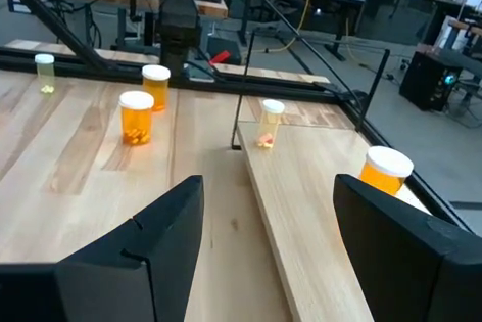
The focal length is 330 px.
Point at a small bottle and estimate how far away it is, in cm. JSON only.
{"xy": [273, 106], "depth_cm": 40.9}
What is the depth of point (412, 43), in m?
4.784
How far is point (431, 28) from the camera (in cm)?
412.3
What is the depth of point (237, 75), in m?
0.733
